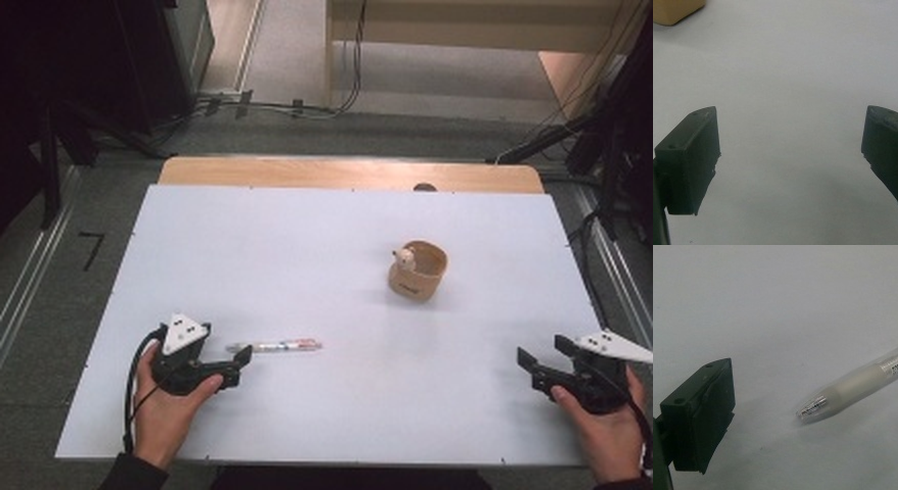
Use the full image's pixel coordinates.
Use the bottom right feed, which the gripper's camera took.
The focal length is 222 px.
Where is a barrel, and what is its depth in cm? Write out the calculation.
Location: (866, 380)
Endpoints: (877, 358), (891, 382)
Size in the image = sqrt((891 - 877)^2 + (382 - 358)^2) = 28 px
Physical size: about 1.8 cm
Depth = focal length * physical size / size in the image = 222 * 1.8 / 28 = 14.3 cm
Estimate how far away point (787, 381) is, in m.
0.13
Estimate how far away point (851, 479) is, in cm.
10.1
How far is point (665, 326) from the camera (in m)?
0.14
